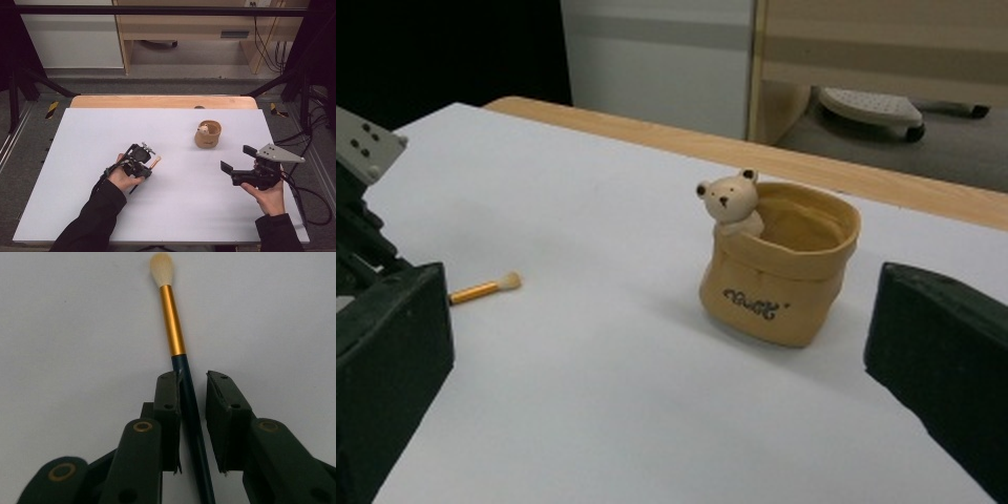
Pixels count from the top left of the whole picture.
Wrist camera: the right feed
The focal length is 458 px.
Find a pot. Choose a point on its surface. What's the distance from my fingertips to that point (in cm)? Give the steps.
Where the fingertips would meet: pixel (652, 278), depth ≈ 11.2 cm
Pot: pixel (780, 259), depth ≈ 23.7 cm
Ahead = object depth - fingertip depth = 23.7 - 11.2 = 12.5 cm
Right of the fingertips ≈ 7.6 cm
Down from the fingertips ≈ -0.2 cm
Distance = sqrt(ahead^2 + right^2 + down^2) = sqrt(12.5^2 + 7.6^2 + (-0.2)^2) = 14.6 cm
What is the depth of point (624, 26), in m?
1.613
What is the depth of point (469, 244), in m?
0.398
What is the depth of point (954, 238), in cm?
34.1
